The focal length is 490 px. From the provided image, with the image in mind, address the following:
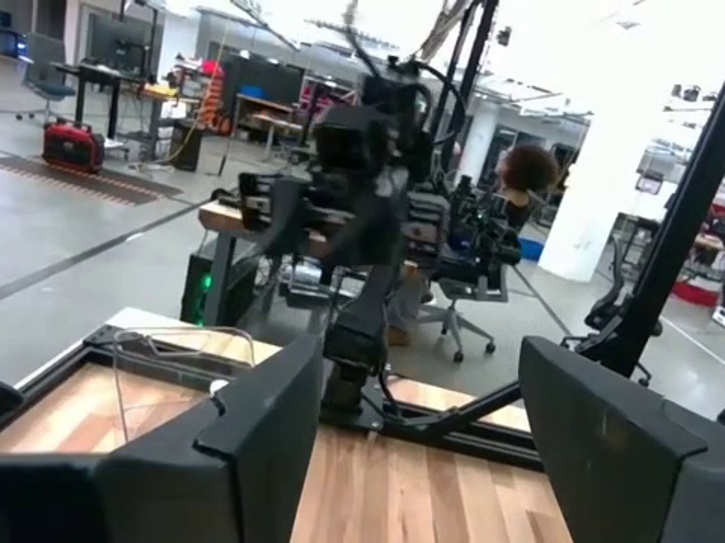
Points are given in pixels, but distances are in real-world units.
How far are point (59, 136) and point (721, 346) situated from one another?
654.0 centimetres

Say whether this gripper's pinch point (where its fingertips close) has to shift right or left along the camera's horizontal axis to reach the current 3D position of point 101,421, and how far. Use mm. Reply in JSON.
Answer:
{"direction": "left", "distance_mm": 328}

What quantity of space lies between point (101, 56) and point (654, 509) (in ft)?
19.49

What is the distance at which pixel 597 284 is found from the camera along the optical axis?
5.27 meters

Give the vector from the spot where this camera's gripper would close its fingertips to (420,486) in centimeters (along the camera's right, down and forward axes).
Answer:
(6.0, 25.9, 51.7)

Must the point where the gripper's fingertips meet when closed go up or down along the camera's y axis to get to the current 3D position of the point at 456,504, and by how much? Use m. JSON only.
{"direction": "down", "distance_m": 0.275}

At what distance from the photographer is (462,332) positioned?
341.1 centimetres

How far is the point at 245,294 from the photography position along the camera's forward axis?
7.894ft

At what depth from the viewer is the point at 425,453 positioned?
2.271 feet

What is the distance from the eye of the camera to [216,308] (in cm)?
201.0

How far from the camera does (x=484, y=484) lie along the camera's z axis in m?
0.66

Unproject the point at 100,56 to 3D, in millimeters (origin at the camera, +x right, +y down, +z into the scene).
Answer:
(-2590, -2131, 4939)

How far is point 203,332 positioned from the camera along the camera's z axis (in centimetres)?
82.6

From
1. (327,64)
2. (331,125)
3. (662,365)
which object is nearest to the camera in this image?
(331,125)

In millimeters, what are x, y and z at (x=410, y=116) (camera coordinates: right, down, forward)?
(43, -138, 436)

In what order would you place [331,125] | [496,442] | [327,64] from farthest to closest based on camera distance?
[327,64] → [496,442] → [331,125]

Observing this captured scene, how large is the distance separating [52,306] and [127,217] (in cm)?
163.9

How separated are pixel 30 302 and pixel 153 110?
10.882 feet

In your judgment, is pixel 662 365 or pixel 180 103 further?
pixel 180 103

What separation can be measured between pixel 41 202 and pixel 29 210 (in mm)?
214

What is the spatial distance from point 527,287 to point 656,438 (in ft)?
16.20

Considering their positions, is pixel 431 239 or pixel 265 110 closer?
pixel 431 239

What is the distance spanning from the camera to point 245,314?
8.362 ft

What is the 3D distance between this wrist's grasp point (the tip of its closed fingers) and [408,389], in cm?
72.8

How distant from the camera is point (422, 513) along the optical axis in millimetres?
580

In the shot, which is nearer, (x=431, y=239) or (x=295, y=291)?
(x=431, y=239)

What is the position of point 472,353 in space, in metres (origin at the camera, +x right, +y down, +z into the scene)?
(0.705, 0.529, 3.109)
